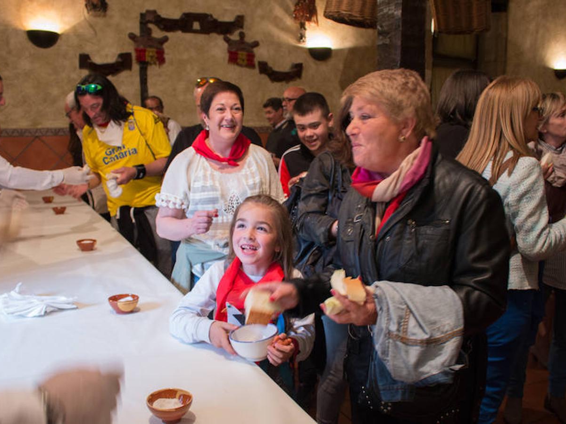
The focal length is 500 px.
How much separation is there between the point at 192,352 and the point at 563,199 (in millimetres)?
2008

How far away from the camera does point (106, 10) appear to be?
6419 millimetres

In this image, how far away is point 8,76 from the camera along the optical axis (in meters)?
6.02

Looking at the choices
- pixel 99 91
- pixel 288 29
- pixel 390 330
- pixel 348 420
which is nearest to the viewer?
pixel 390 330

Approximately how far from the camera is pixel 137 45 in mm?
6604

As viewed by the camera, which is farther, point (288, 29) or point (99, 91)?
point (288, 29)

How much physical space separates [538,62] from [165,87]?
6.63 meters

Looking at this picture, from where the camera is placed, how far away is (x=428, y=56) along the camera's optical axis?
757 centimetres

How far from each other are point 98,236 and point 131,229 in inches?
10.5

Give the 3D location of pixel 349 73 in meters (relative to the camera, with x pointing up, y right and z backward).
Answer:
(2.22, 1.07, -8.02)

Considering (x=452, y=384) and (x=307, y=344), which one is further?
(x=307, y=344)

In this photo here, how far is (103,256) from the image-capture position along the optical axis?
2910 mm

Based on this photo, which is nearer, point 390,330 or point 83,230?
point 390,330

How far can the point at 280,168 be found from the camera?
10.2 ft

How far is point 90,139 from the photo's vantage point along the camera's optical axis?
3686mm

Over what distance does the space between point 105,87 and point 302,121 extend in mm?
1566

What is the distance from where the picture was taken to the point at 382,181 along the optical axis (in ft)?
4.61

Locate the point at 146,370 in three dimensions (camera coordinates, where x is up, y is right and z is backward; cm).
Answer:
(-49, -42, -156)

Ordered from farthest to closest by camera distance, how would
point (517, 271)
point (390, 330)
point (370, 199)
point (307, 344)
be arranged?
point (517, 271) > point (307, 344) > point (370, 199) > point (390, 330)

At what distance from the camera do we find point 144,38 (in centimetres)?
661

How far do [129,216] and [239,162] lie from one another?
144cm

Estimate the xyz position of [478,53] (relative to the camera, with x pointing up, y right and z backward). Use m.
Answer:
(2.83, 3.50, -8.94)

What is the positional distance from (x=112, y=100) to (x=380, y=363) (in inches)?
114
